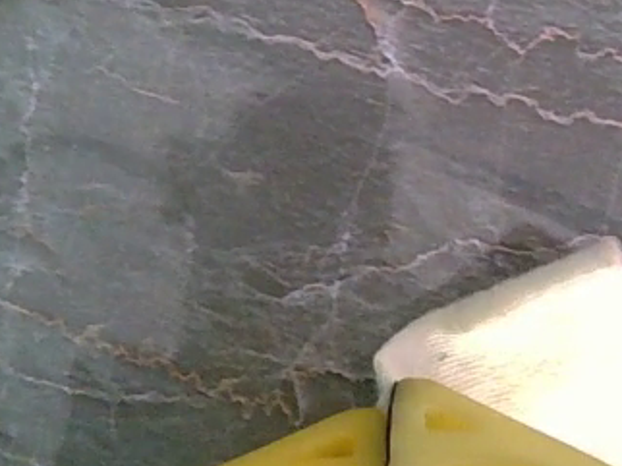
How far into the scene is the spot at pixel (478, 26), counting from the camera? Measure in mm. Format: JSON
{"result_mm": 99}

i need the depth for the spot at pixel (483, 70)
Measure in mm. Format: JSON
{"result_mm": 100}

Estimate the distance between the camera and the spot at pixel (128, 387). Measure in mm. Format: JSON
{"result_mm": 101}

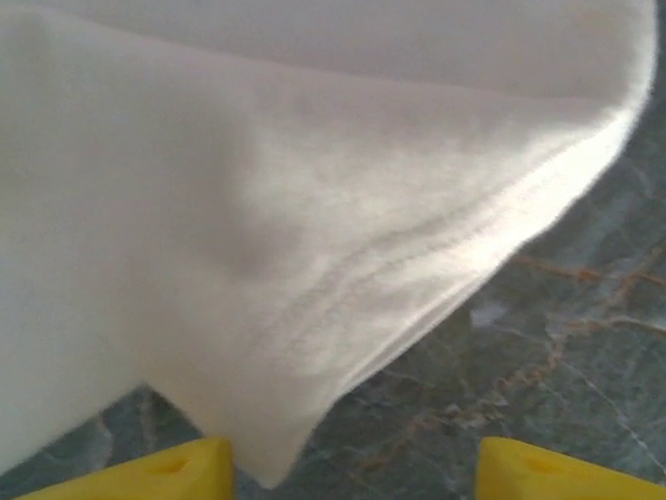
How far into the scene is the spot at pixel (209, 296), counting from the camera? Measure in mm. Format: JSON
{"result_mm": 103}

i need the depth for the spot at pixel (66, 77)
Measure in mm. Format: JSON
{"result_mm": 94}

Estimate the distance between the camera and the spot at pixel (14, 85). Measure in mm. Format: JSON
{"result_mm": 94}

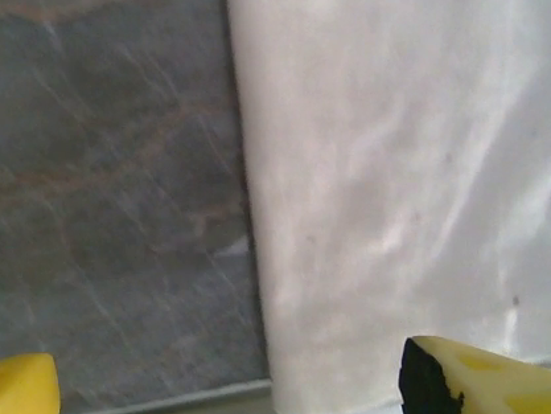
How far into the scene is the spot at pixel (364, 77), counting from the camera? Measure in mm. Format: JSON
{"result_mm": 142}

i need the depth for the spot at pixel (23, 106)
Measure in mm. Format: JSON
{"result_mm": 118}

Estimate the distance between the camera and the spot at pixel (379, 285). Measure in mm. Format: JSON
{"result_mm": 164}

